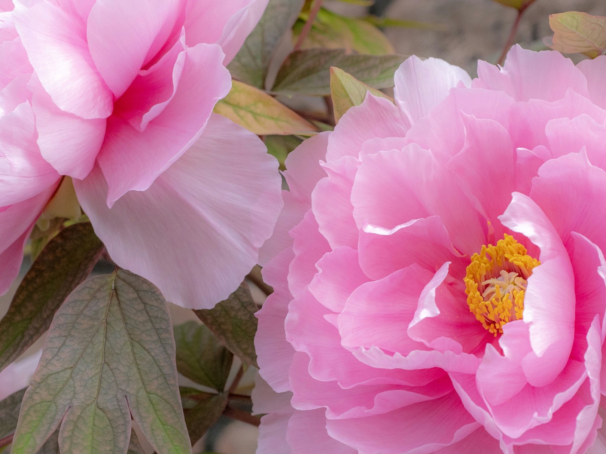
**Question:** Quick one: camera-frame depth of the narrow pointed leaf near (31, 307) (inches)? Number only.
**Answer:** 15.0

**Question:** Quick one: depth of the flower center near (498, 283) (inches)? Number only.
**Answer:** 13.9

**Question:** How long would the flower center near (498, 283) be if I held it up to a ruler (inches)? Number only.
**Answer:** 1.1

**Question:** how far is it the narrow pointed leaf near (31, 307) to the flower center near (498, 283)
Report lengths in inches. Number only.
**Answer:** 5.9

